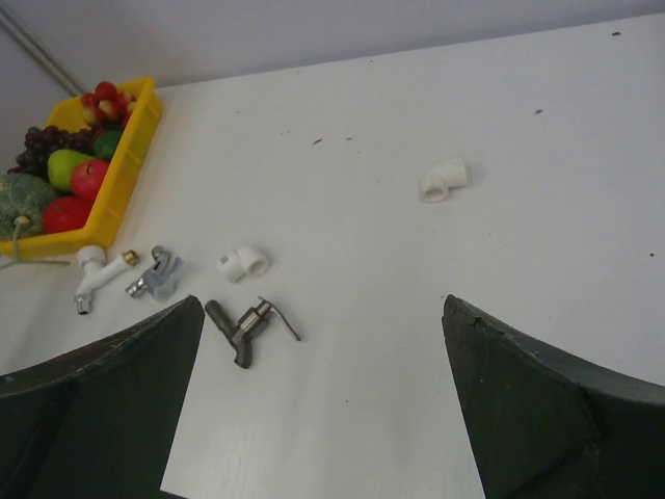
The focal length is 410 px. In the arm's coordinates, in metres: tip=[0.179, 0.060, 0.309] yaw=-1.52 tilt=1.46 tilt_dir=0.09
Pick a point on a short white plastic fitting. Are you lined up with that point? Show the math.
Short white plastic fitting: at (447, 176)
Going straight down, the gripper lands at: (419, 439)
Offset right in the picture: about 0.072 m
Offset up in the picture: about 0.286 m
Picture right, in the arm's axes = (cos(yaw), sin(yaw)) = (cos(-1.52), sin(-1.52)) = (0.051, -0.999)
Picture up, in the arm's axes = (-sin(yaw), cos(yaw)) = (0.999, 0.051)
Move = offset right * picture right + offset up * picture up = 0.072 * (0.051, -0.999) + 0.286 * (0.999, 0.051) = (0.289, -0.057) m
Target = tip + move = (0.179, 0.060) + (0.289, -0.057) = (0.468, 0.003) m
Length of the move = sqrt(0.289^2 + (-0.057)^2) = 0.295 m
Lined up (within 0.02 m)? 0.295 >= 0.02, so no
